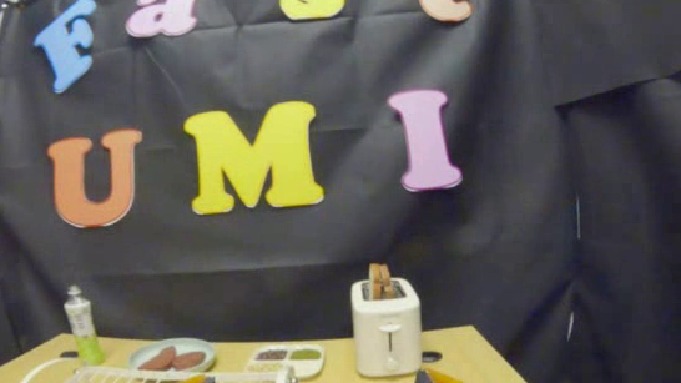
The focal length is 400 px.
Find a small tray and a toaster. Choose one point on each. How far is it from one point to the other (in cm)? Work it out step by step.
Small tray: pixel (278, 354), depth: about 79.0 cm
Toaster: pixel (383, 317), depth: about 65.6 cm
Offset across the image: about 23.0 cm
Depth offset = 79.0 - 65.6 = 13.4 cm
Distance = sqrt(offset across the image^2 + depth offset^2) = sqrt(23.0^2 + 13.4^2) = 26.6 cm
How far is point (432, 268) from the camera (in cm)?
96.9
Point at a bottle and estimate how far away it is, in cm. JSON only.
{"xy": [79, 308], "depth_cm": 72.5}
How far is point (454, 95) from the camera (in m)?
0.939
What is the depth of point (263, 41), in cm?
94.8
